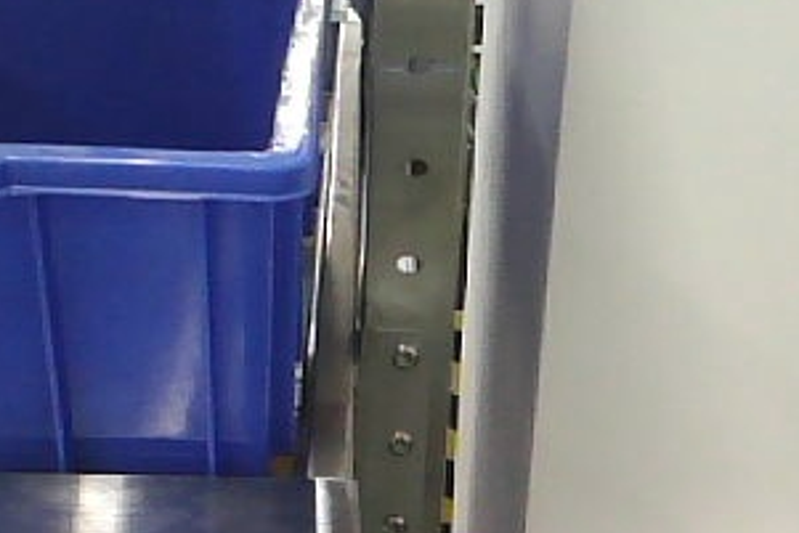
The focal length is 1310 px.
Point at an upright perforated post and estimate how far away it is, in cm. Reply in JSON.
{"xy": [410, 237], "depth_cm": 66.8}
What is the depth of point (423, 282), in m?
0.677
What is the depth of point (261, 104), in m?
0.928
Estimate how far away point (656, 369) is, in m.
0.785
